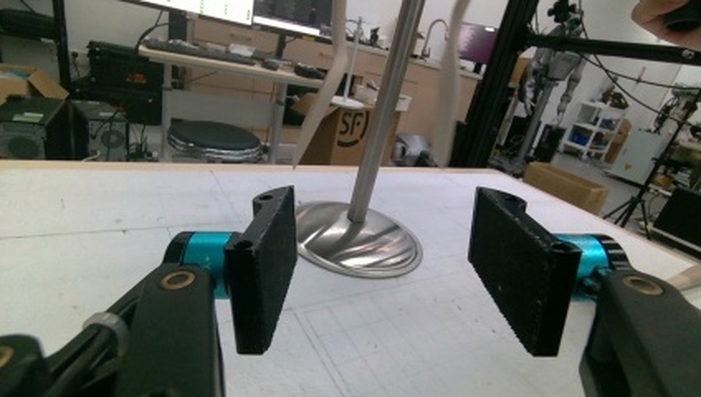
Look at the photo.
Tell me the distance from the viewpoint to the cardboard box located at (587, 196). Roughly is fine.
About 197 centimetres

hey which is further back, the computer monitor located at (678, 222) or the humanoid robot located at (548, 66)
The humanoid robot

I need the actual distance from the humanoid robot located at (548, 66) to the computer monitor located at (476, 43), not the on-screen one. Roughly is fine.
About 70 centimetres

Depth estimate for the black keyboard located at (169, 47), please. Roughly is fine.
About 147 centimetres

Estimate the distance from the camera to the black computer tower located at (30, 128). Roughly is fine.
About 123 centimetres

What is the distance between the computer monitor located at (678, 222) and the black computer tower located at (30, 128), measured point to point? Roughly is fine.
About 372 centimetres

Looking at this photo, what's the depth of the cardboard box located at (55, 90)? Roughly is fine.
About 218 centimetres

